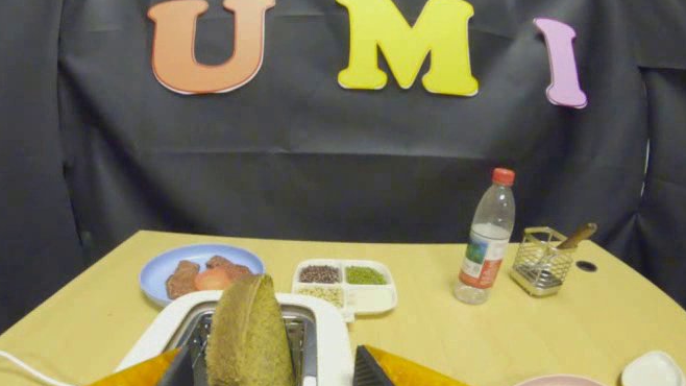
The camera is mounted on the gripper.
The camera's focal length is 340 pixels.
Relative to the camera, the surface at [174, 280] sits at a depth of 0.460 metres.
From the look of it, the surface at [200, 67] is 0.690 metres from the camera.
Between the surface at [218, 181] and the surface at [174, 280], the distance is 0.346 metres.
Measured from the camera, the surface at [130, 223] is 0.739 metres away.
In this image, the depth of the surface at [515, 188] is roughly 0.844 metres.
The 3D distance between the surface at [515, 188] and the surface at [130, 223] comes to 1.037 metres.
